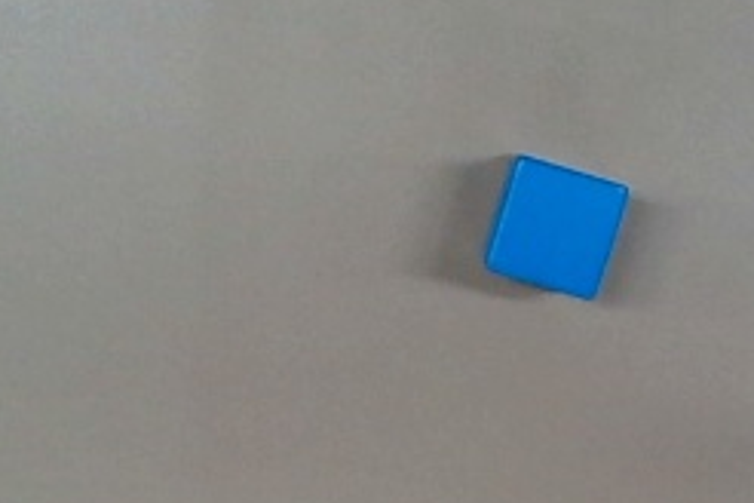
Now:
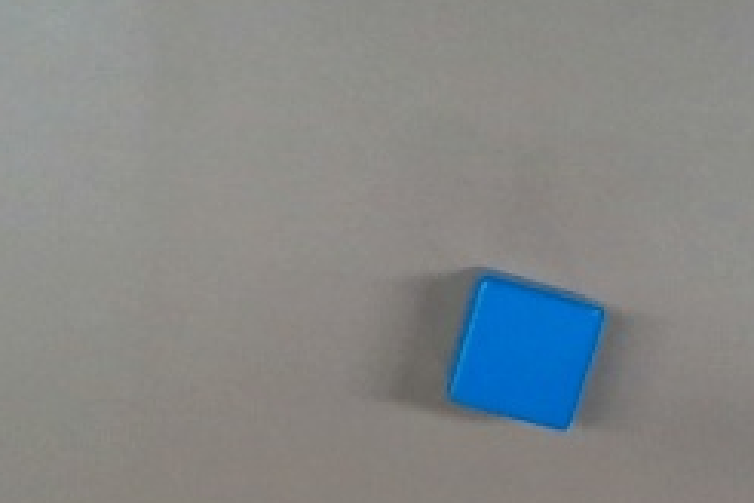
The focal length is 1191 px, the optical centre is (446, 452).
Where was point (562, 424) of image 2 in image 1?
[588, 294]
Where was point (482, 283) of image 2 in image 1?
[518, 163]
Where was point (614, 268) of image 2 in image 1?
[637, 157]
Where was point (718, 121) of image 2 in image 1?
[735, 20]
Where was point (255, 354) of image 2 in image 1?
[307, 232]
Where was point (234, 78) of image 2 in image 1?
out of view
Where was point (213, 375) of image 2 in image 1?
[267, 252]
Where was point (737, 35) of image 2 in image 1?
out of view
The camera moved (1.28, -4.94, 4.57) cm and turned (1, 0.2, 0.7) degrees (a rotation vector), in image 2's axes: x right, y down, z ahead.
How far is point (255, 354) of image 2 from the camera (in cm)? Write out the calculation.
In image 1: (307, 232)
Lens distortion: small
Without the rotation = (307, 232) rotated by (-1, -0.2, -0.7) degrees = (301, 255)
Disparity in y = 255 - 354 = -99 px
Pixels from centre = 255 - 452 = -197 px
Depth = (focal length * move down - pixels from centre * move ahead) / disparity = (1191 * (-4.94) - (-197) * 4.57) / (-99) = (-5883.54 - (-900.29)) / (-99) = -4983.25 / (-99) = 50.3 cm
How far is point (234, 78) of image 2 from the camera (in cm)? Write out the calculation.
In image 1: out of view, so can't triangulate
Depth ≈ 47.2 cm
